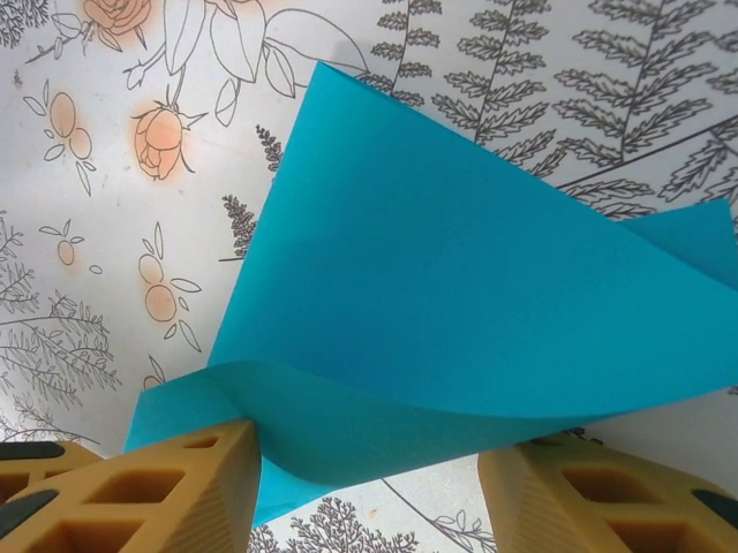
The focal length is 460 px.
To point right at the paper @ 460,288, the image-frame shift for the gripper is up.
